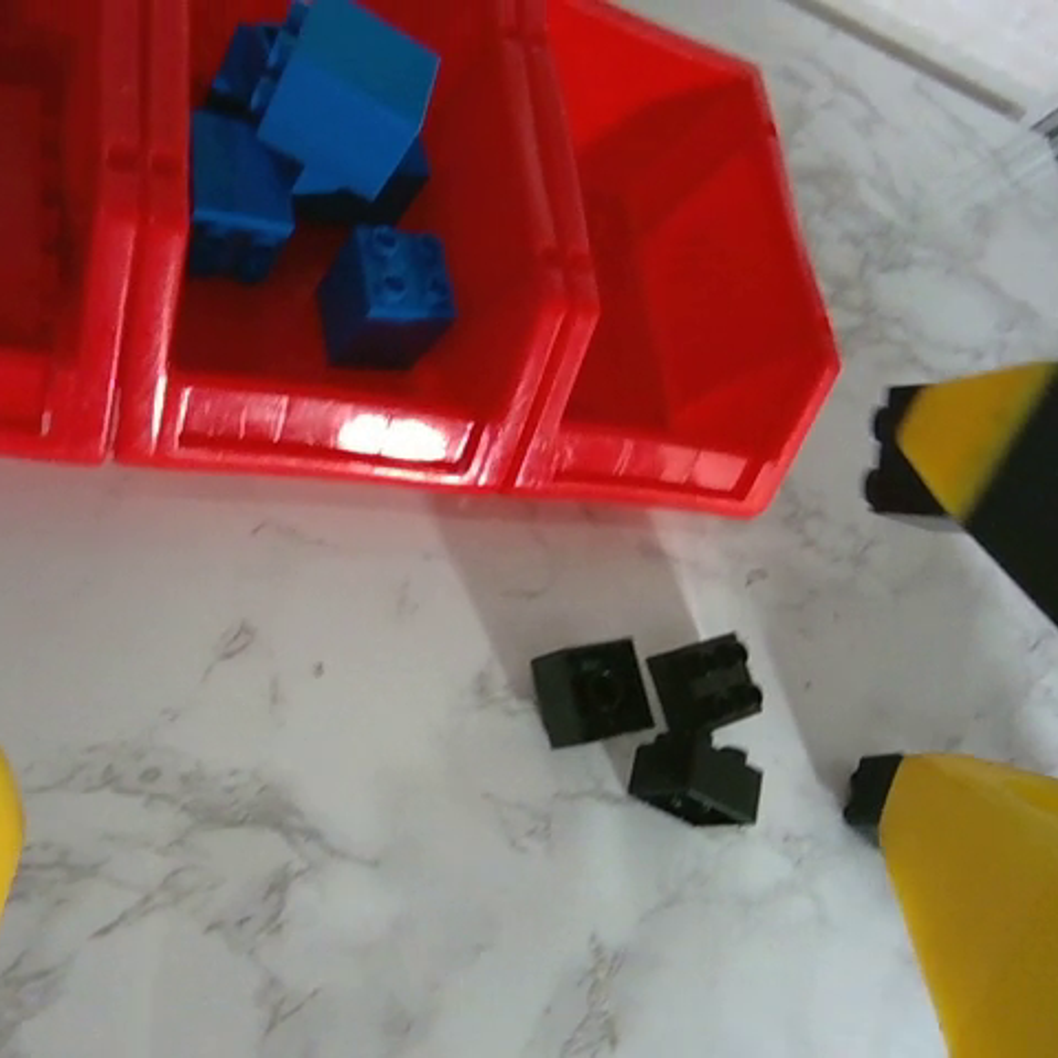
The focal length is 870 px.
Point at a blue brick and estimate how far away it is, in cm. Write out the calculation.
Pixel: (340, 100)
Edges: (272, 54), (412, 141)
Span in the image = √((412 - 272)² + (141 - 54)²) = 165 px
Real span ≈ 4.3 cm
Distance from the camera = focal length · real span / span in the image = 870 · 4.3 / 165 = 22.7 cm
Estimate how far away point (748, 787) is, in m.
0.291
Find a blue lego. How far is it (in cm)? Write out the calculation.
Pixel: (384, 296)
Edges: (386, 228), (386, 369)
Span in the image = 369 - 228 = 141 px
Real span ≈ 4.8 cm
Distance from the camera = focal length · real span / span in the image = 870 · 4.8 / 141 = 29.6 cm
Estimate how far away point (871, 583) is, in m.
0.405
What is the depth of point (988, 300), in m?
0.548
